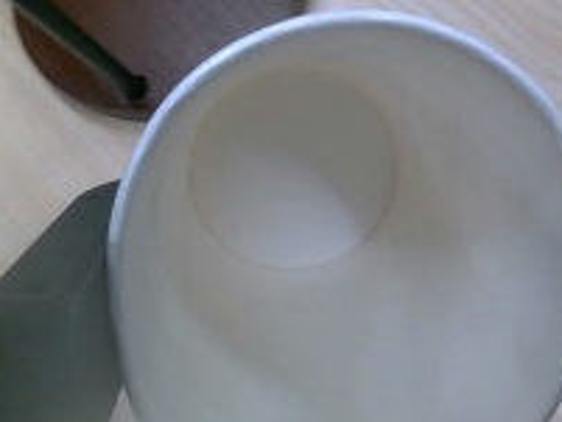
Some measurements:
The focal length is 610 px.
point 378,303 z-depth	12.7 centimeters.
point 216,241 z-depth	15.1 centimeters.
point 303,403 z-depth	9.8 centimeters.
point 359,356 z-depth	11.1 centimeters.
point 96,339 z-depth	7.3 centimeters.
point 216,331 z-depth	10.9 centimeters.
